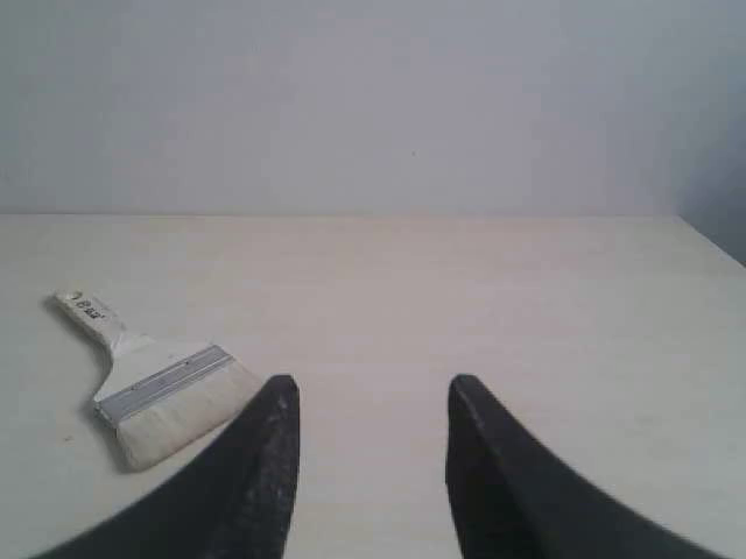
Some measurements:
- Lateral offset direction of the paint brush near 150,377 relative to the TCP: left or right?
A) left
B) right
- A) left
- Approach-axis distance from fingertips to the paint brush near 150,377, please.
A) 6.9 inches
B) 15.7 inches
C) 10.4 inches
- C) 10.4 inches
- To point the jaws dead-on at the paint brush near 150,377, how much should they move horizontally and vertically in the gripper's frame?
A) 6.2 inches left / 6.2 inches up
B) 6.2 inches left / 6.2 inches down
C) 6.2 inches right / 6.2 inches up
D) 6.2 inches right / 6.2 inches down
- B) 6.2 inches left / 6.2 inches down
